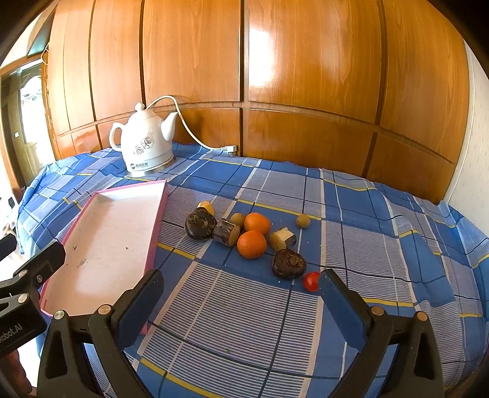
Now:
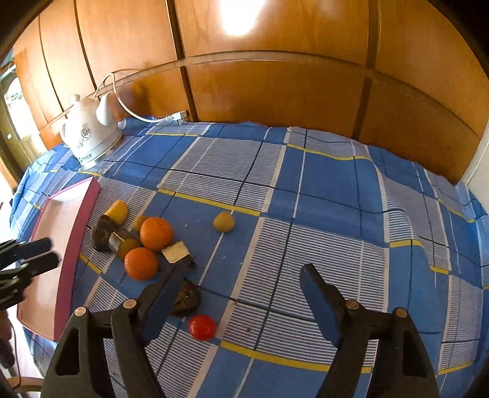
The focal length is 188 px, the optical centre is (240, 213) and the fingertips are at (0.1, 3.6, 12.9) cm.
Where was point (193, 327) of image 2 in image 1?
[310, 279]
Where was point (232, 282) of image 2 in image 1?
[318, 256]
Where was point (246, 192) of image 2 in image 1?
[308, 206]
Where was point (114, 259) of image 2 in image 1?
[211, 245]
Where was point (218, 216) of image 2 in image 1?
[298, 218]
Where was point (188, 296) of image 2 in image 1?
[301, 260]
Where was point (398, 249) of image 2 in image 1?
[404, 238]
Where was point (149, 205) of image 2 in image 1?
[233, 209]
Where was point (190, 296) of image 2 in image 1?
[302, 261]
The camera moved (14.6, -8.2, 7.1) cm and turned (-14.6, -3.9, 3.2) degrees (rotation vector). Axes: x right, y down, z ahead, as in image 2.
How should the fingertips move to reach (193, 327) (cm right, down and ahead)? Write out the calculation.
Match in image 1: (310, 279)
Lens distortion: too large to triangulate
Estimated depth ~ 14.3 cm
Right of the camera ~ -4.2 cm
Down from the camera ~ 10.1 cm
From the fingertips = (right, down, depth) - fingertips = (-4.2, 10.1, 14.3) - (0.1, 3.6, 12.9) = (-4.3, 6.5, 1.4) cm
Would closing now pinch that exact spot? no
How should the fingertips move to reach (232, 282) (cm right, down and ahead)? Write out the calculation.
Match in image 1: (318, 256)
Lens distortion: too large to triangulate
Estimated depth ~ 18.9 cm
Right of the camera ~ -0.9 cm
Down from the camera ~ 7.2 cm
From the fingertips = (right, down, depth) - fingertips = (-0.9, 7.2, 18.9) - (0.1, 3.6, 12.9) = (-1.0, 3.6, 6.0) cm
Would closing now pinch that exact spot? no
